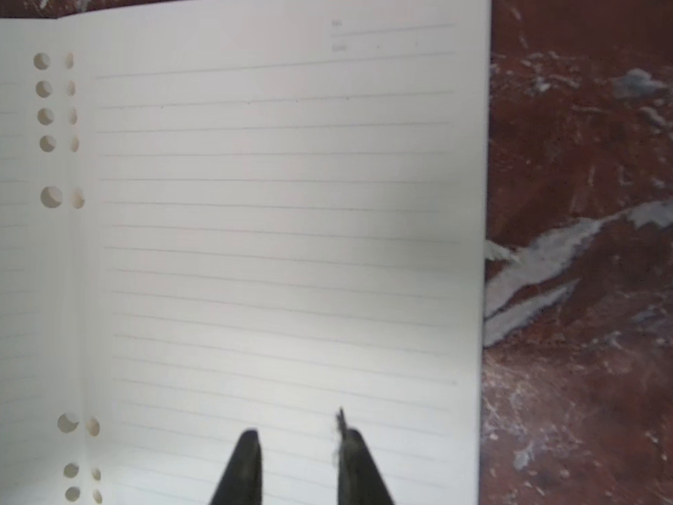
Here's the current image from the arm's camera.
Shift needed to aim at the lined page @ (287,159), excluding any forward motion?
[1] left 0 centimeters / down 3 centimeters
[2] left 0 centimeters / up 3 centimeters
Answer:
2
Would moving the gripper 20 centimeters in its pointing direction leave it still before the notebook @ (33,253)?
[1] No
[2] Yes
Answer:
1
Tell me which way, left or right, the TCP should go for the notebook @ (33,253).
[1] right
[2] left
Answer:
2
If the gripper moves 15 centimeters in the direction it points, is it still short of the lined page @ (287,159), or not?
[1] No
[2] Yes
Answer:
1
